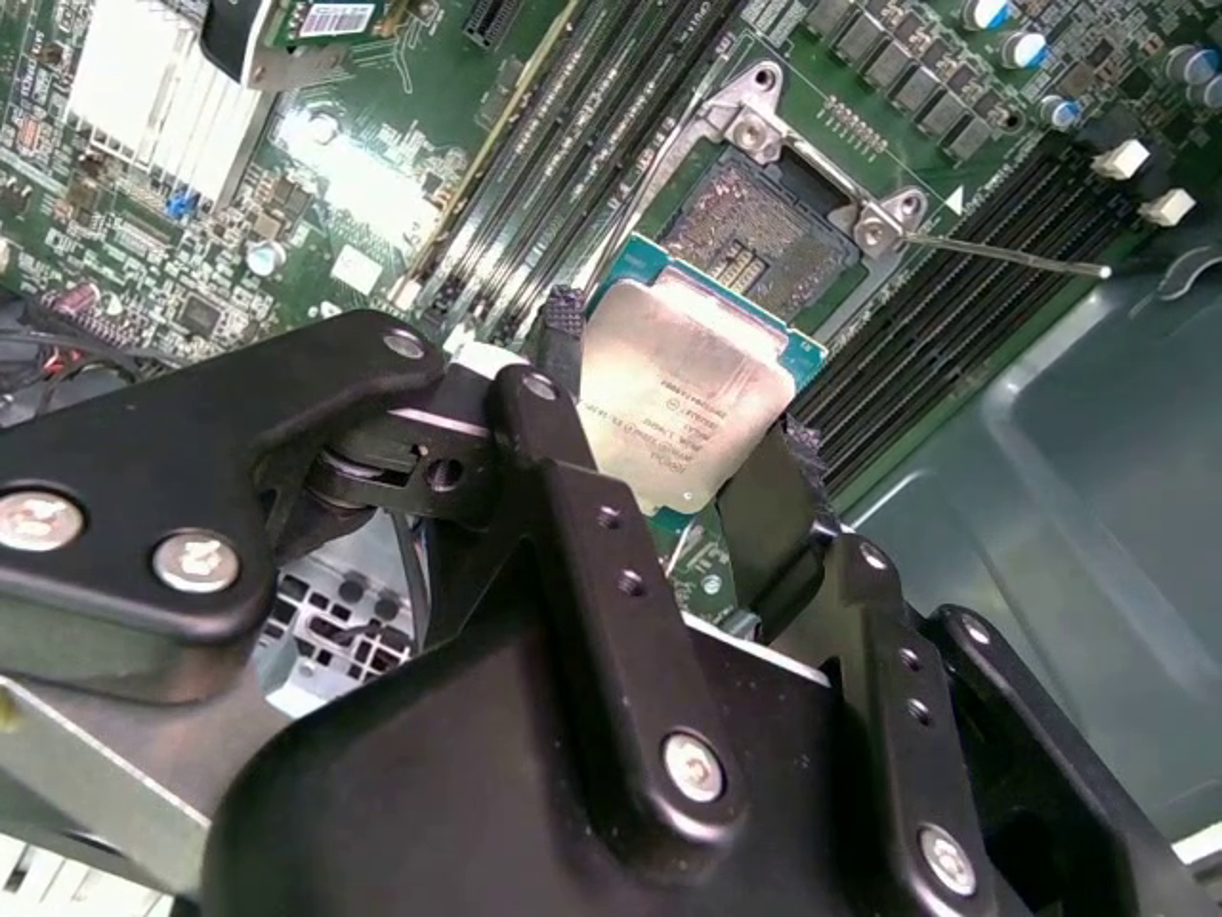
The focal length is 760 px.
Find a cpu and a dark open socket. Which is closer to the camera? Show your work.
Cpu: pixel (688, 405), depth ≈ 14.7 cm
Dark open socket: pixel (774, 214), depth ≈ 22.0 cm
Compare the depths: 14.7 < 22.0
Closer to the camera: cpu
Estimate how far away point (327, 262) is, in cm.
23.6
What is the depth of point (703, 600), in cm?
30.2
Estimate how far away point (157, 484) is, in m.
0.066
